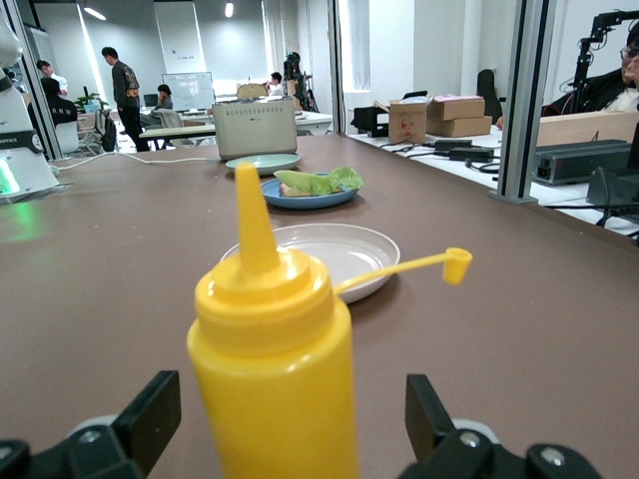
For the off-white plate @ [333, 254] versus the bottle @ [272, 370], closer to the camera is the bottle.
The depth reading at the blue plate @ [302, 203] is 65.7 centimeters.
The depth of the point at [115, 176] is 110.1 centimeters.
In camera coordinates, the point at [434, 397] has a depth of 12.7 centimeters.
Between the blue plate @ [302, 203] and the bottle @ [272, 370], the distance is 57.2 centimeters.
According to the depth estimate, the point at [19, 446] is 10.2 centimeters from the camera.
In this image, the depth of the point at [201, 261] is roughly 49.7 centimeters.
